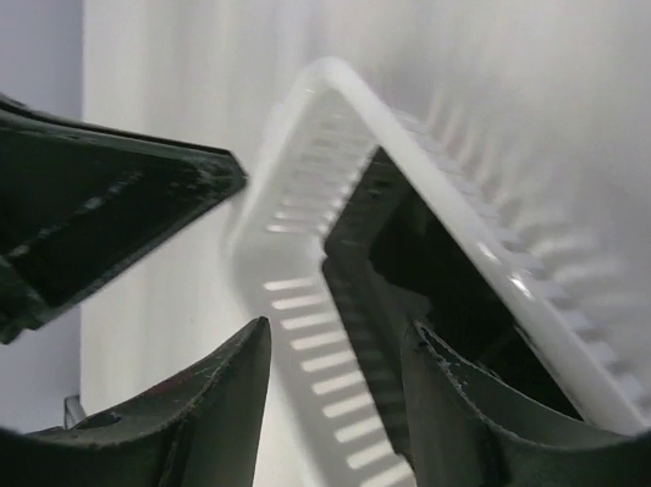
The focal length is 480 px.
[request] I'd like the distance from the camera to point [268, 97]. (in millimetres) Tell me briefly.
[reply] Point [268, 97] lies at roughly 241 millimetres from the camera.
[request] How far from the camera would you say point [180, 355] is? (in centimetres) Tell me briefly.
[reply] The camera sees point [180, 355] at a depth of 34.1 centimetres.
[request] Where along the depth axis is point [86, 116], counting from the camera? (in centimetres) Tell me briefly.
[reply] Point [86, 116] is at a depth of 51.5 centimetres.
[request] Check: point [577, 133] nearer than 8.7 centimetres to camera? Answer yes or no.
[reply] No
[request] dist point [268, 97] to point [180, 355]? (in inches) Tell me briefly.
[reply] Point [180, 355] lies at a distance from point [268, 97] of about 7.8 inches.
